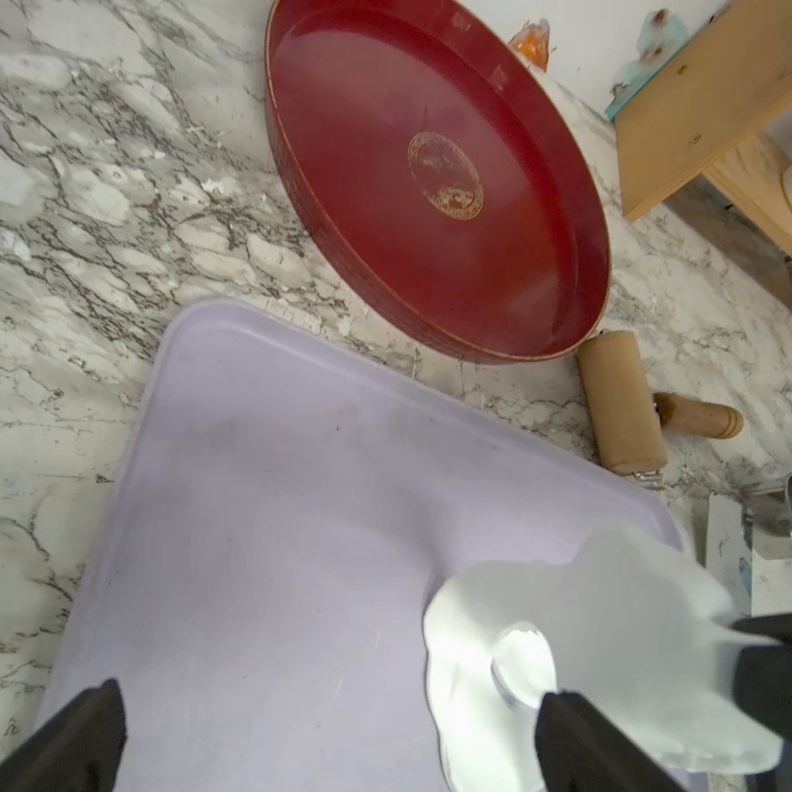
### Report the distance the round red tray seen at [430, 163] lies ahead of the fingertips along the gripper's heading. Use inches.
The round red tray seen at [430, 163] is 13.5 in ahead.

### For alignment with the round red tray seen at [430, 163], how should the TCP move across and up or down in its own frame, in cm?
The sideways and vertical offset from the gripper's axis to the round red tray seen at [430, 163] is 7.5 cm to the right and 9.7 cm up.

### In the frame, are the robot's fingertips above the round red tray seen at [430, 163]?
No.

